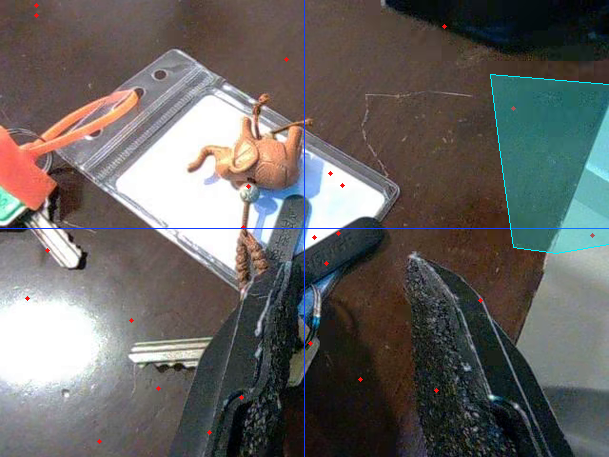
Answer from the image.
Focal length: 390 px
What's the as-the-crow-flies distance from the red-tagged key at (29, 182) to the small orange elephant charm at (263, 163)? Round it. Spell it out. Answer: Seven centimetres
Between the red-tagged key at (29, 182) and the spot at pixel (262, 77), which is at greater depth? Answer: The spot at pixel (262, 77)
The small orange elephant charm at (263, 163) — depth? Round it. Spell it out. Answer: Twelve centimetres
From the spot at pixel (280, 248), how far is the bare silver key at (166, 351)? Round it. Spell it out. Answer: Four centimetres
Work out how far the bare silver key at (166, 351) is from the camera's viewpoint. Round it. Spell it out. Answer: Eleven centimetres
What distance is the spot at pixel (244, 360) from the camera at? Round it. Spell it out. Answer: Seven centimetres
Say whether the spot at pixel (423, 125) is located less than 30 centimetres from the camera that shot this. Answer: Yes
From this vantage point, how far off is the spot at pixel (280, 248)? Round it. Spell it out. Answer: Twelve centimetres
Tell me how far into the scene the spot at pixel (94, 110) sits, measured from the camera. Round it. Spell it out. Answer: Fourteen centimetres
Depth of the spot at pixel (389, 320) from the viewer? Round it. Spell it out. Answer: Twelve centimetres
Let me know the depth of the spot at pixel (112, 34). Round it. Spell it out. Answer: Sixteen centimetres
